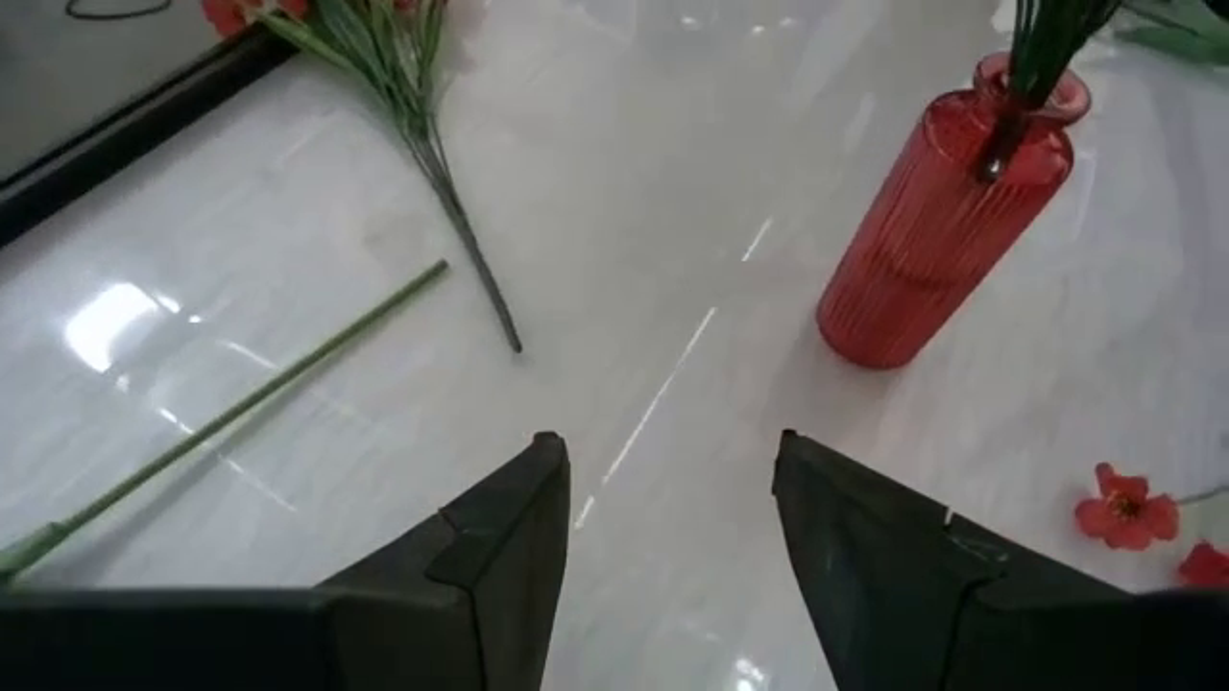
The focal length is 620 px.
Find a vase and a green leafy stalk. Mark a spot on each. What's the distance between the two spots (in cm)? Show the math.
Vase: pixel (963, 200), depth ≈ 21.0 cm
Green leafy stalk: pixel (31, 548), depth ≈ 22.1 cm
Difference in the image plane ≈ 34.9 cm
Depth difference = 22.1 - 21.0 = 1.1 cm
Total distance = sqrt(difference in the image plane^2 + depth difference^2) = sqrt(34.9^2 + 1.1^2) = 34.9 cm
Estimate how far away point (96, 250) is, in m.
0.300
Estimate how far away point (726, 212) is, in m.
0.342
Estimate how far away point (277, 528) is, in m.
0.236
